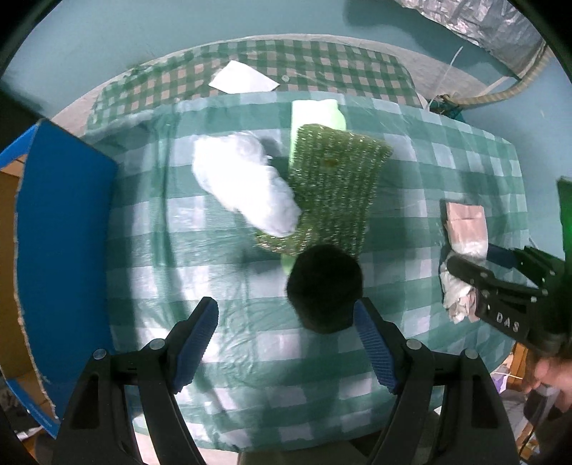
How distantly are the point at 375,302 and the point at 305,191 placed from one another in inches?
4.58

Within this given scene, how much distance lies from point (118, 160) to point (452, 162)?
376 millimetres

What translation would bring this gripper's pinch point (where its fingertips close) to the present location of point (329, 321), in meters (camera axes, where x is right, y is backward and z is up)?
(0.031, -0.012, -0.021)

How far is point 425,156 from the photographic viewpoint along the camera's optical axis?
0.19 m

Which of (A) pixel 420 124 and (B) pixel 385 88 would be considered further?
(B) pixel 385 88

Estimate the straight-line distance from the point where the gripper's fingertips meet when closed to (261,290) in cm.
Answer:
4.9

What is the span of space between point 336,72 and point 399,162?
1.904 feet

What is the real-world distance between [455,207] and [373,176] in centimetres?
10.3

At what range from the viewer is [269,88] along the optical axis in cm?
50.7

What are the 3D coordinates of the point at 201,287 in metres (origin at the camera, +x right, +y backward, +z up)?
(-0.069, -0.171, -0.038)

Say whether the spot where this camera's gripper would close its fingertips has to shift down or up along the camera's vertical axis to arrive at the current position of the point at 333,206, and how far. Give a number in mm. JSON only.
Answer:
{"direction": "up", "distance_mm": 59}

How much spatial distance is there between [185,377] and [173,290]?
0.12 m

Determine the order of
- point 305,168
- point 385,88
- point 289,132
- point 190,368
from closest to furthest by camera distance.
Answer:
point 190,368
point 305,168
point 289,132
point 385,88

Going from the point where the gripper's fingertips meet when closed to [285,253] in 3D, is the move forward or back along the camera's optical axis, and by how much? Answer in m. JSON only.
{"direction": "forward", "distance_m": 0.043}

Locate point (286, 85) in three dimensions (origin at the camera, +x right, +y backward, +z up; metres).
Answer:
(0.005, -0.521, 0.450)

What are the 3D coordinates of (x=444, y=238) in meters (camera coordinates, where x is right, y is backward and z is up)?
(0.170, -0.189, 0.002)

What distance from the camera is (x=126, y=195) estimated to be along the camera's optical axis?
16.8 centimetres

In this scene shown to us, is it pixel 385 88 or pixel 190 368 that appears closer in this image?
pixel 190 368

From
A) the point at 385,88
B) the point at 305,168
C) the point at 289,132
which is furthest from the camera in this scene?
the point at 385,88

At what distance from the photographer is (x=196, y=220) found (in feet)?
0.57

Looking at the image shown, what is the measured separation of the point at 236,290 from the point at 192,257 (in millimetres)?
46

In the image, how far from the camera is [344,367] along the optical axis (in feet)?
0.58

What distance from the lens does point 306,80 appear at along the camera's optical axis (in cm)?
52.9

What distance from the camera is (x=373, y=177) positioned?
0.467 ft

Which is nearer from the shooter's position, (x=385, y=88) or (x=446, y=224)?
(x=446, y=224)

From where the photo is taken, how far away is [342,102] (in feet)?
0.61

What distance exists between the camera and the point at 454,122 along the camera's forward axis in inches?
7.72
